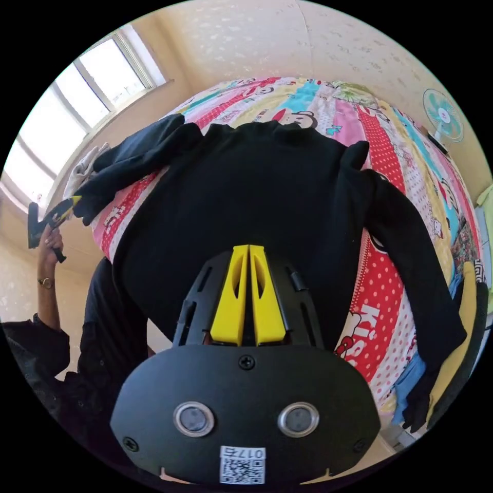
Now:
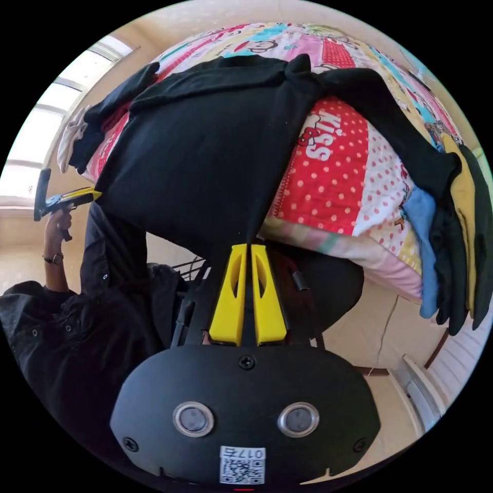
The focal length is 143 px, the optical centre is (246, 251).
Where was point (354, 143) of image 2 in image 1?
[380, 345]
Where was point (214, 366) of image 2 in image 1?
on the gripper
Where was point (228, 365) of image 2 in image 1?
on the gripper
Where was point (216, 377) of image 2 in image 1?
on the gripper
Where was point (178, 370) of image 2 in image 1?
on the gripper
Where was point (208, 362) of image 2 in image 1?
on the gripper
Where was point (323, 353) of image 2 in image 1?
on the gripper
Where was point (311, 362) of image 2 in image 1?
on the gripper
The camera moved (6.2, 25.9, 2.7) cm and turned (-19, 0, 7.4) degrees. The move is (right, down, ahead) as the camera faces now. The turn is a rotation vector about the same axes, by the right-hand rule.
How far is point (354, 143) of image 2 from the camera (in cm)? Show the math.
In image 1: (380, 345)
Lens distortion: too large to triangulate
Depth ≈ 16.0 cm
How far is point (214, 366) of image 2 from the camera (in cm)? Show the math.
In image 1: it moves with the camera, so can't triangulate
Depth ≈ 4.2 cm
